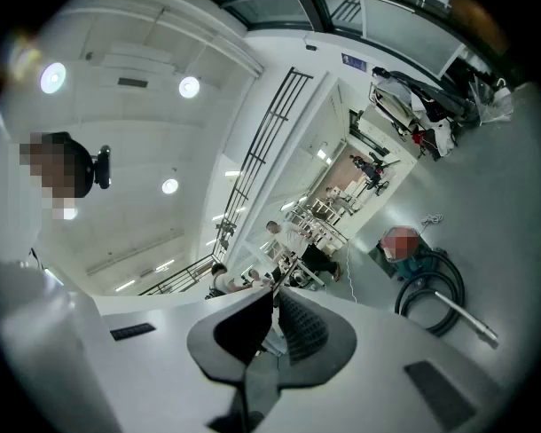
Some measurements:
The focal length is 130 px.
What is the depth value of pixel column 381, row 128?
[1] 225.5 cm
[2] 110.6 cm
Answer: 1
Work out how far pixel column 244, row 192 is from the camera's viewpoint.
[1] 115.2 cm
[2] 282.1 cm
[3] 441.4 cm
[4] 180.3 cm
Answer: 3
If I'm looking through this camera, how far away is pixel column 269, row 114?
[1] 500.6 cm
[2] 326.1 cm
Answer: 2
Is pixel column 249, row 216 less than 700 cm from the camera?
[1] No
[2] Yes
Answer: 2
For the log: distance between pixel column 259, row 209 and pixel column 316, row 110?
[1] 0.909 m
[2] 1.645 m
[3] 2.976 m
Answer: 3
